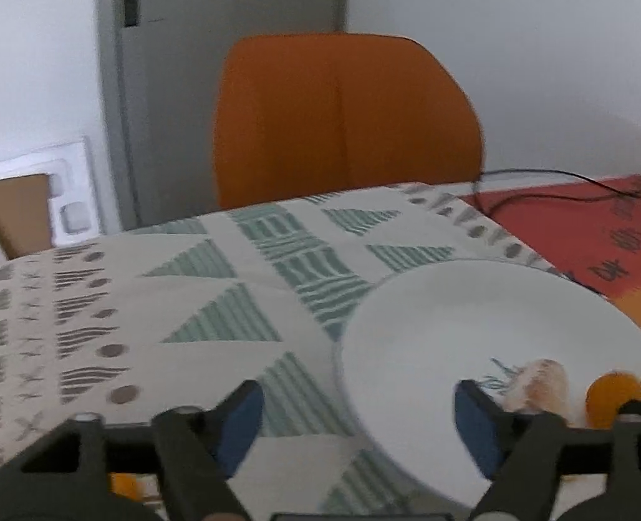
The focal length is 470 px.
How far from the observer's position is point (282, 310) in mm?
328

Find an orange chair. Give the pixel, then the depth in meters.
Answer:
[340,118], 0.748 meters

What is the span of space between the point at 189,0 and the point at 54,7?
0.458 m

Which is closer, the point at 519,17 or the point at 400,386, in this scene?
the point at 400,386

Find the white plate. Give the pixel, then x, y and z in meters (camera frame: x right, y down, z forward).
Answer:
(428, 299), at (0.071, 0.026, 0.301)

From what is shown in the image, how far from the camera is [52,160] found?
4.480 ft

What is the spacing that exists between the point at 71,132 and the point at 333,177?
3.649ft

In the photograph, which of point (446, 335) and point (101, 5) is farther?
point (101, 5)

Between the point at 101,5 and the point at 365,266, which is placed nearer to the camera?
the point at 365,266

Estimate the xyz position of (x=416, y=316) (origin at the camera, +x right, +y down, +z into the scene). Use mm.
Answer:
(61, 36, 292)

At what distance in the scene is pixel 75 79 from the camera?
129.4 centimetres

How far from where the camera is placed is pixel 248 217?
457mm

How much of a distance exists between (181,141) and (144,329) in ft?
4.557

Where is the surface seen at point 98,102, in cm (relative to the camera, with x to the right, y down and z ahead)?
(-75.2, -53.3, 137.0)

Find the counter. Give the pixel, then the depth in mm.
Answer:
(53, 312), 319 mm

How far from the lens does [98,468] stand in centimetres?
7.0

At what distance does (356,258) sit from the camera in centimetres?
38.9

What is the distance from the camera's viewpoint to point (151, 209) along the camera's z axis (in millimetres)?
1624

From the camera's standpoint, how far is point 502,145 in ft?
3.451

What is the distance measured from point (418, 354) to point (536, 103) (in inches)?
34.10
